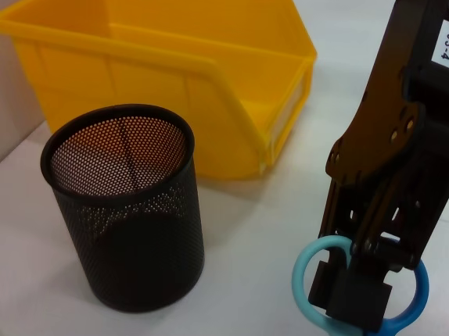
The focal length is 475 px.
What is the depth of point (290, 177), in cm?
39.6
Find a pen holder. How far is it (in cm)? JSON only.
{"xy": [125, 220], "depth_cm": 24.9}
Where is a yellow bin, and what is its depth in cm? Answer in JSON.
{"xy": [172, 56], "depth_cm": 31.1}
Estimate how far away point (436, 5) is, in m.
0.191
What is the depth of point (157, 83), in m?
0.337
